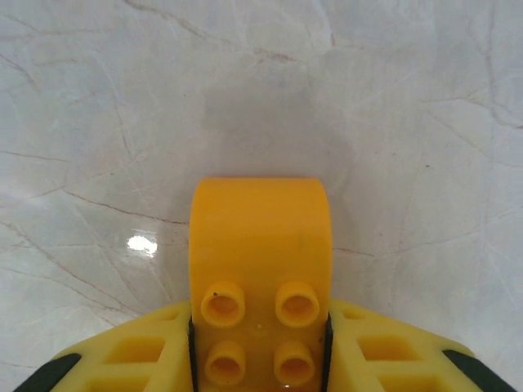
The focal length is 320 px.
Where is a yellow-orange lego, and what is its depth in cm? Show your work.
Position in the image: (260, 247)
Edge pixels: (190, 285), (329, 285)
Size in pixels = 329 - 190 = 139 px
Physical size ~ 3.0 cm
Distance from the camera = focal length * physical size / size in pixels = 320 * 3.0 / 139 = 6.9 cm
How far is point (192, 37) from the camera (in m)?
0.08
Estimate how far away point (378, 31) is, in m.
0.08
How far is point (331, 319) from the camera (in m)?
0.07
